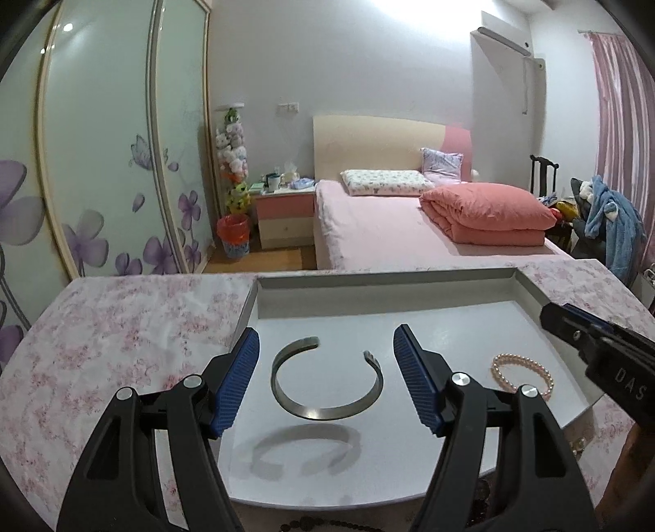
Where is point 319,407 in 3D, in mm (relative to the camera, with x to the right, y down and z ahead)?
(-6, 104, 165)

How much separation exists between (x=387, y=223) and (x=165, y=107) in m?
1.499

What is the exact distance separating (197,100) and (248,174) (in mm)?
814

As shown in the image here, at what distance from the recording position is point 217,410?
63 mm

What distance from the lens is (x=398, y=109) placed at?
184.1 cm

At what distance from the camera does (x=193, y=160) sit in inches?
61.51

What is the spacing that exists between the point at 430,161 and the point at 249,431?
89.00 inches

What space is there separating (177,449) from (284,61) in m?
2.335

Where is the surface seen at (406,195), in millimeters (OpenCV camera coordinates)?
(573, -509, 1718)

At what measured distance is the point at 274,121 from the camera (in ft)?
5.990

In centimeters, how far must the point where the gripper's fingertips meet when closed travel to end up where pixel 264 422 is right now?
9.2

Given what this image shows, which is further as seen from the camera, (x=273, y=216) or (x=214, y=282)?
(x=273, y=216)

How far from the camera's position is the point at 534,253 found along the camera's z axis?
103.5cm

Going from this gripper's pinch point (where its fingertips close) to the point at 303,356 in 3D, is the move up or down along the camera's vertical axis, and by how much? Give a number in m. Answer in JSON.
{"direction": "down", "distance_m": 0.043}

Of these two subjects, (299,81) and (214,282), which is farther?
(299,81)

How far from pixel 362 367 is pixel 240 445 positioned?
0.116 m

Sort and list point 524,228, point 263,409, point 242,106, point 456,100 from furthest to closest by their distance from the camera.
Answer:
1. point 456,100
2. point 242,106
3. point 524,228
4. point 263,409

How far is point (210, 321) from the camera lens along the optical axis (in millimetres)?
247

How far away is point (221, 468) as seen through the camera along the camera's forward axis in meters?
0.107

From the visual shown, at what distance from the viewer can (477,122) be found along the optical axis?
1891 mm

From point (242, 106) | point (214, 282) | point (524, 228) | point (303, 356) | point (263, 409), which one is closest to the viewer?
point (263, 409)

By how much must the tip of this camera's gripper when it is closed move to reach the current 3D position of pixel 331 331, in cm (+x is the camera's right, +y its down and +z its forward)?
(0.4, 2.7, 10.6)

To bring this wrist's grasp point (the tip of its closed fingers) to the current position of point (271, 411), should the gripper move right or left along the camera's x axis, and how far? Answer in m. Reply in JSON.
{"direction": "left", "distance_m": 0.041}

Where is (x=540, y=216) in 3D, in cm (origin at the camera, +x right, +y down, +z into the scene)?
(114.2, -26.5, 97.5)

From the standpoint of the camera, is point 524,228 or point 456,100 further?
point 456,100

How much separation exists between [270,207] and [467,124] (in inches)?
79.93

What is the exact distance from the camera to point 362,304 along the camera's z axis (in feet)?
0.857
